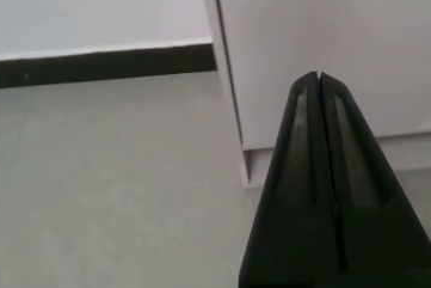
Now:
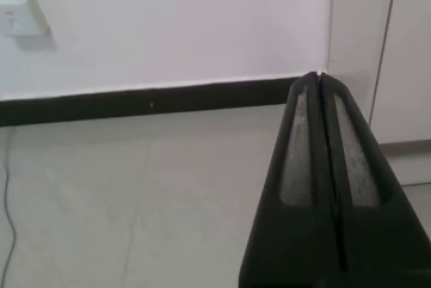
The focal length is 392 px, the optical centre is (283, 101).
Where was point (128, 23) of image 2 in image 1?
out of view
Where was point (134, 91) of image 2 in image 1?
[0, 62]
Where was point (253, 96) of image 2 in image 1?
[147, 66]
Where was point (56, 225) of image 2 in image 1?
out of view
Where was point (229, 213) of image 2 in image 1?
[101, 210]
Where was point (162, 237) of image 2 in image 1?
[21, 238]
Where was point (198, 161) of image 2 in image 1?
[76, 146]
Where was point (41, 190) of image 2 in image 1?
out of view
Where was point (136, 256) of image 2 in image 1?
out of view
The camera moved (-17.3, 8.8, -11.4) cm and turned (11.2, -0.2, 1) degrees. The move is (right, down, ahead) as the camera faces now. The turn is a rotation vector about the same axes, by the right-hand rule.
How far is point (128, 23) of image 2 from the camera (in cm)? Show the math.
Same point in image 1: out of view, so can't triangulate
Estimated depth ≈ 66.7 cm
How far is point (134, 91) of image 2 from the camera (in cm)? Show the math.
Same point in image 1: (0, 62)
Lens distortion: small
With the camera's turn undone = (0, 62) rotated by (-11.2, 0.2, -1) degrees = (2, 144)
Disparity in x = 2 - 134 = -132 px
Pixels from centre = 2 - 283 = -281 px
Depth = (focal length × move right - pixels from centre × move ahead) / disparity = (392 × (-17.3) - (-281) × (-11.4)) / (-132) = (-6781.6 - 3203.4) / (-132) = -9985 / (-132) = 75.6 cm
